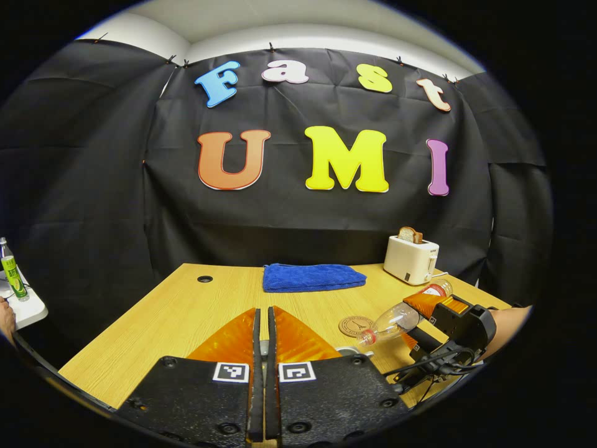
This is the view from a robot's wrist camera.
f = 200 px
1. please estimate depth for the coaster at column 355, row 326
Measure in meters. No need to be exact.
0.38 meters.
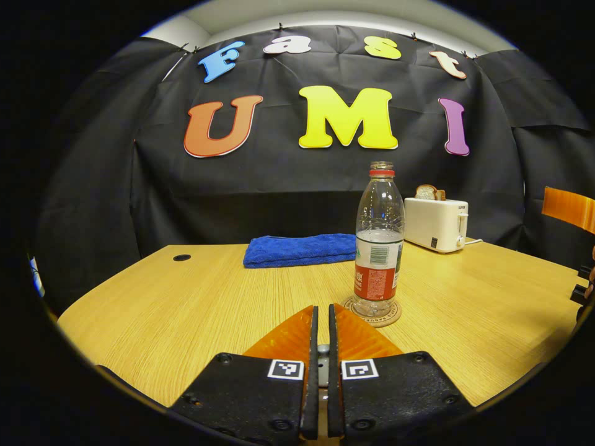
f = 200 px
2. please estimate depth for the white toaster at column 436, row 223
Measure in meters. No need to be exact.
0.41 meters.
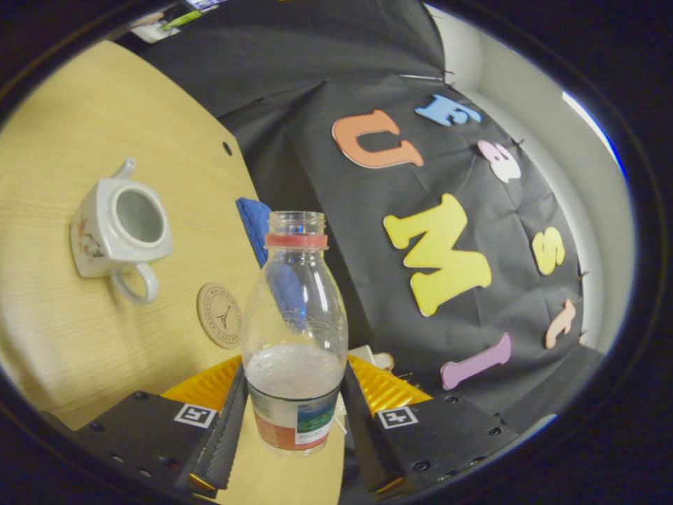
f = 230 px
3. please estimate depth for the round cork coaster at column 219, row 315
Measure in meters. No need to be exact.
0.24 meters.
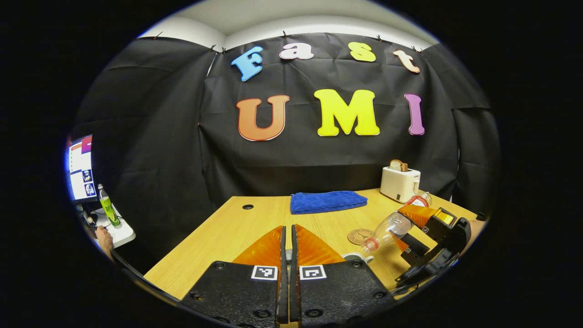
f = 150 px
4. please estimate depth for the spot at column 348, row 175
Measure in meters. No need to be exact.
0.68 meters.
